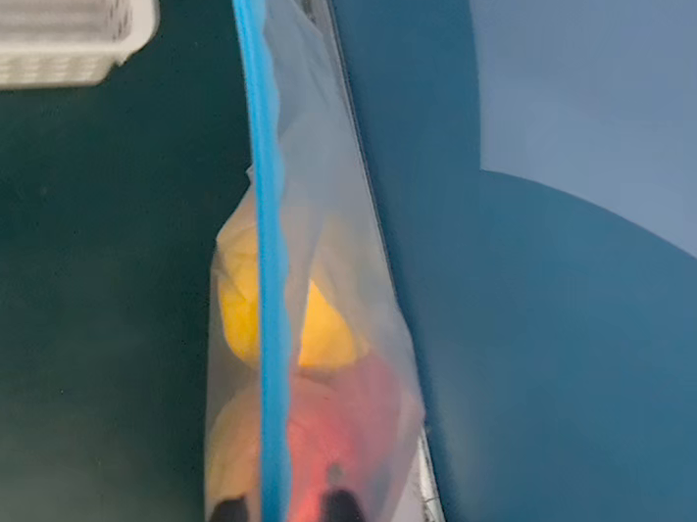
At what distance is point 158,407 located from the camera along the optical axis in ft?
1.259

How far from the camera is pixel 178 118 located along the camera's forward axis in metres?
0.401

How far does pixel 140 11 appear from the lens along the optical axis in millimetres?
315

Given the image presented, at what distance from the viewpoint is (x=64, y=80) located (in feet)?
1.187

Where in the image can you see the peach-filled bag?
(319, 129)

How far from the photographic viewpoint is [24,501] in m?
0.348

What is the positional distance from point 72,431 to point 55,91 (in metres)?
0.182

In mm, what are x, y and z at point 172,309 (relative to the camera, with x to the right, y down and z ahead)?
(-107, 25, 392)

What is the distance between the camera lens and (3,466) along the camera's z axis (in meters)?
0.343

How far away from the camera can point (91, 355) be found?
0.368 metres

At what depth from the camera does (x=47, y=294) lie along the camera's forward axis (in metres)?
0.359

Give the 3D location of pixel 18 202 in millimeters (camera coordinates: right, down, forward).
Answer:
(-188, -32, 354)
